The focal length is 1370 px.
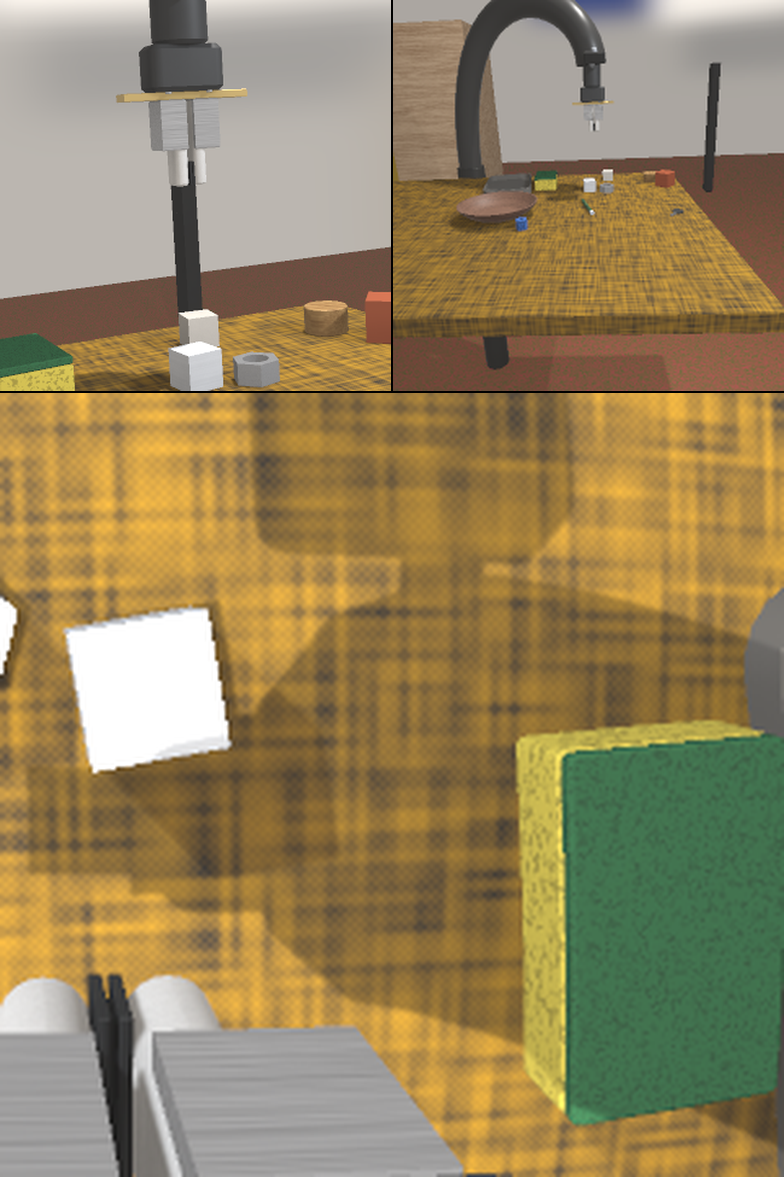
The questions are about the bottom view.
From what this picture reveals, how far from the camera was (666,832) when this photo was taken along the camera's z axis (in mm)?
307

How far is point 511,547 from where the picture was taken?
32.4 cm

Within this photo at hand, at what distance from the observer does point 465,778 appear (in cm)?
33.0

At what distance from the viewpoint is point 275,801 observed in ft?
1.046

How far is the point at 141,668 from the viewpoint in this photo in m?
0.277

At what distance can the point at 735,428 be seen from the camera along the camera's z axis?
336mm

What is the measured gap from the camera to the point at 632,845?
305 millimetres

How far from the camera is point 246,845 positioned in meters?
0.318

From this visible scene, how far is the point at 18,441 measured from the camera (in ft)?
0.955
